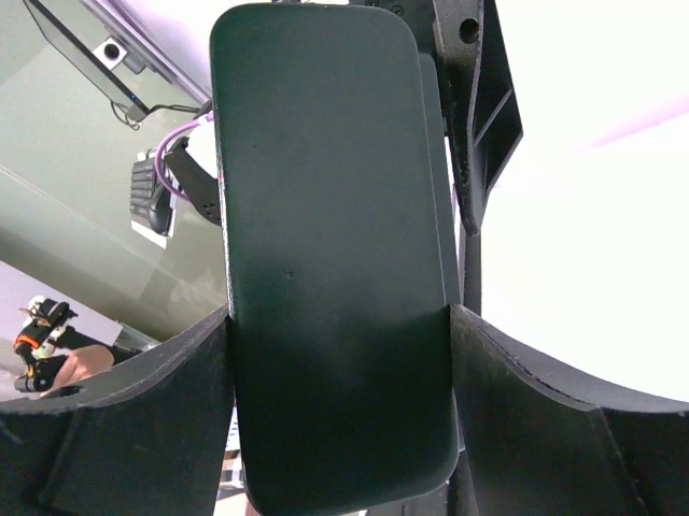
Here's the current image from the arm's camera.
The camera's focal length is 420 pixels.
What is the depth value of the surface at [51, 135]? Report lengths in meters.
The distance from the camera to the surface at [51, 135] is 1.529m.
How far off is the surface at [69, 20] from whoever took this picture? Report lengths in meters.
The camera sees the surface at [69, 20] at a depth of 0.715m.
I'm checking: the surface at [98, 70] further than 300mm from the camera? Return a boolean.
True
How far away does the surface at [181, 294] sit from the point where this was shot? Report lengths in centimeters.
The distance between the lens and the surface at [181, 294] is 235.8cm.
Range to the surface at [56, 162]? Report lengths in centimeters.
The range from the camera to the surface at [56, 162] is 160.5cm.
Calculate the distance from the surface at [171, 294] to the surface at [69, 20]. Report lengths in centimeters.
Between the surface at [171, 294] and the surface at [69, 20], the distance is 180.8cm.
